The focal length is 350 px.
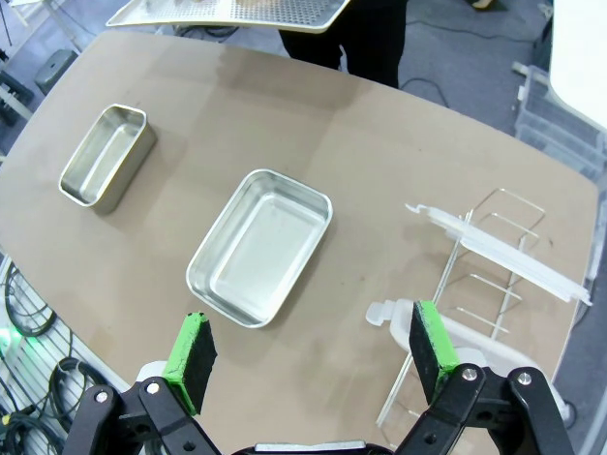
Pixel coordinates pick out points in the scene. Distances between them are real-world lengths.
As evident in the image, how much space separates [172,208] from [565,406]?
1.56m

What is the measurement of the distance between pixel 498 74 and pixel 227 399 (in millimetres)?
1934

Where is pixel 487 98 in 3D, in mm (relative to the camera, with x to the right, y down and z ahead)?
(925, -656, 1529)

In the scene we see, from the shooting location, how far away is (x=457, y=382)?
3.25 inches

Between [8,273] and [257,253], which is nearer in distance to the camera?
[257,253]

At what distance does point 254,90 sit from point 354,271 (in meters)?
0.35

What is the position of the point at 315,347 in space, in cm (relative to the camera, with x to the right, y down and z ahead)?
(1.4, 14.9, 42.2)

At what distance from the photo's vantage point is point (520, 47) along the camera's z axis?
161.2 cm

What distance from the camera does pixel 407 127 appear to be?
50.4cm

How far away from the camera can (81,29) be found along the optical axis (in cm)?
205.0

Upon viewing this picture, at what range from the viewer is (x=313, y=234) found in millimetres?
468

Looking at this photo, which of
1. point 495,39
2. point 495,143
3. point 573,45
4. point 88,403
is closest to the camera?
point 88,403

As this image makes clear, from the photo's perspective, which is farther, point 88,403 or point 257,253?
point 257,253

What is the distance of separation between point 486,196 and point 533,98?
1485 mm

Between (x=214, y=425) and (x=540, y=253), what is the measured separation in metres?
0.50

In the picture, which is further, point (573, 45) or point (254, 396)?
point (573, 45)

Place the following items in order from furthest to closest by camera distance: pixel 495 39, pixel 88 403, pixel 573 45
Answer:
1. pixel 495 39
2. pixel 573 45
3. pixel 88 403

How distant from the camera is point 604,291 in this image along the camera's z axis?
3.687 ft

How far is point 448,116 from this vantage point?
502mm

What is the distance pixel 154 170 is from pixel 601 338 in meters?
1.72

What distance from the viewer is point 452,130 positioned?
1.617 ft

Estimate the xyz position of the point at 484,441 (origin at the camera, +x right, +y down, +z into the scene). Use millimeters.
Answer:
(230, 271, 345)

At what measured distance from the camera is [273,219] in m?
0.48
